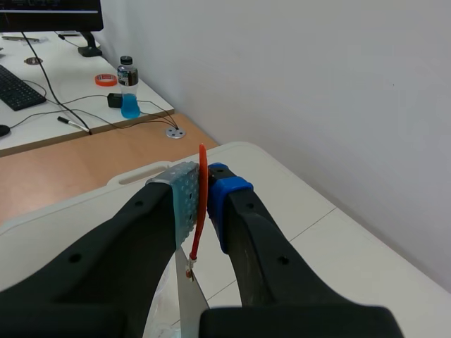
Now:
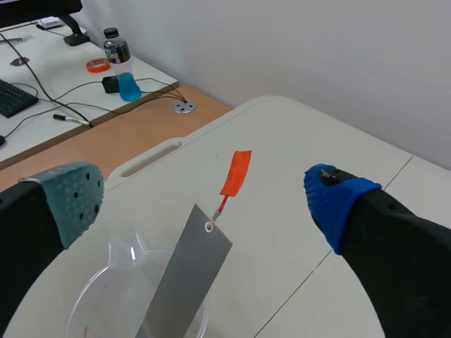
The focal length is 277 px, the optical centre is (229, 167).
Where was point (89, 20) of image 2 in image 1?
[105, 37]
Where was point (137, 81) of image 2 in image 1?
[139, 102]
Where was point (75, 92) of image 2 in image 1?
[82, 101]
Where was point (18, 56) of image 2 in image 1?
[34, 56]
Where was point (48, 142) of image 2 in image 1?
[49, 140]
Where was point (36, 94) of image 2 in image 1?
[44, 95]
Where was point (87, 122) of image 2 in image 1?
[87, 130]
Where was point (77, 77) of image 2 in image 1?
[85, 87]
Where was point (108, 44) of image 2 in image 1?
[122, 68]
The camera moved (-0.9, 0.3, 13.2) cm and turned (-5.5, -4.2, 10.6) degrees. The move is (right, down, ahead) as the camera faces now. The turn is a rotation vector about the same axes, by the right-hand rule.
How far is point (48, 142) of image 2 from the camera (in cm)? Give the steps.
In image 1: (49, 140)
Lens distortion: small
With the camera's turn undone = (49, 140) rotated by (5.5, 4.2, -10.6) degrees = (71, 146)
Shift in x = 71 - 48 = 23 px
Pixels from centre = 71 - 229 = -158 px
Depth = (focal length * move right - pixels from centre * move ahead) / shift = (277 * (-0.9) - (-158) * 13.2) / 23 = (-249.3 - (-2085.6)) / 23 = 1836.3 / 23 = 79.8 cm
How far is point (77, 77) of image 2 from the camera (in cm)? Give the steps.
In image 1: (85, 87)
Lens distortion: small
With the camera's turn undone = (85, 87) rotated by (5.5, 4.2, -10.6) degrees = (92, 87)
Shift in x = 92 - 77 = 15 px
Pixels from centre = 92 - 229 = -137 px
Depth = (focal length * move right - pixels from centre * move ahead) / shift = (277 * (-0.9) - (-137) * 13.2) / 15 = (-249.3 - (-1808.4)) / 15 = 1559.1 / 15 = 103.9 cm
